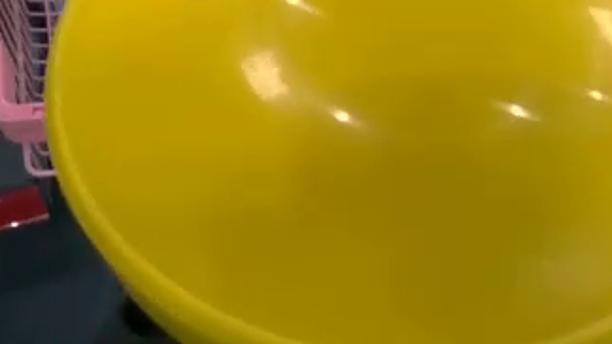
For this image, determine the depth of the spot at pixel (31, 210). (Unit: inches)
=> Close to 25.3 inches.
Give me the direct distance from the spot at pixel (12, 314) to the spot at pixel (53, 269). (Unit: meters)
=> Best guess: 0.090 meters.
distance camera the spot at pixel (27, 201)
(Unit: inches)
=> It's roughly 25.2 inches from the lens.
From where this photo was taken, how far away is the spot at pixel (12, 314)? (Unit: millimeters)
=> That's 955 millimeters.
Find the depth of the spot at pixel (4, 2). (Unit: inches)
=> 19.8 inches from the camera.
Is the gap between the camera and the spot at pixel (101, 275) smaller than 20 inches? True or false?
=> False.
